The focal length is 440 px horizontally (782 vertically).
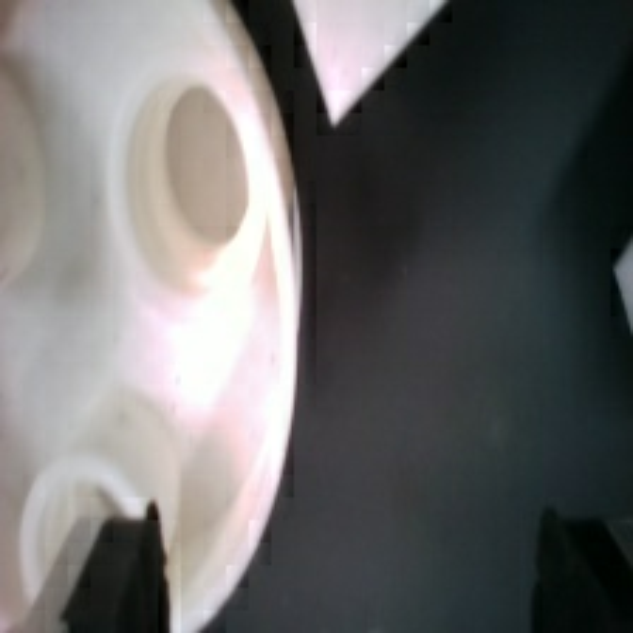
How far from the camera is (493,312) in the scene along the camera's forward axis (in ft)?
0.42

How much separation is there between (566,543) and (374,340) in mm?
63

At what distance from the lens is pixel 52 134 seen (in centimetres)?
11.8

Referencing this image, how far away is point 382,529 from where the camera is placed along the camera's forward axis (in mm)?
142

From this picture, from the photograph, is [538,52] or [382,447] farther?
[382,447]

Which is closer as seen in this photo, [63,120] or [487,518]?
[63,120]

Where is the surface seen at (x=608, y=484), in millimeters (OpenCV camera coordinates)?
(89, 30, 139)

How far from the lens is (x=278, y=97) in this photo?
0.387ft

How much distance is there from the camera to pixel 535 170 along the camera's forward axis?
0.396 feet

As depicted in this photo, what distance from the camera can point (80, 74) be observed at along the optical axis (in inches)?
4.54

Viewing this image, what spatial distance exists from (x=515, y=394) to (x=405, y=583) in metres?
0.05

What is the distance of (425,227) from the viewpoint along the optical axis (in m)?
0.12

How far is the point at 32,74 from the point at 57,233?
24 mm

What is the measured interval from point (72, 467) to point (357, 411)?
75 millimetres

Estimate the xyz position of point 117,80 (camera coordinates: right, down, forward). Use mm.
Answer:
(-52, -33, 115)

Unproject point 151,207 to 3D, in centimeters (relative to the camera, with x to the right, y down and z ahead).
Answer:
(-4.6, -1.6, 12.1)

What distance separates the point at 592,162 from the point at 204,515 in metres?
0.12

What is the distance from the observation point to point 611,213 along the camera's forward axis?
0.403 feet

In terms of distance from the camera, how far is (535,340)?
0.13 meters

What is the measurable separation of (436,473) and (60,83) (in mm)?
122

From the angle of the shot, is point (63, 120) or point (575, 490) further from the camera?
point (575, 490)
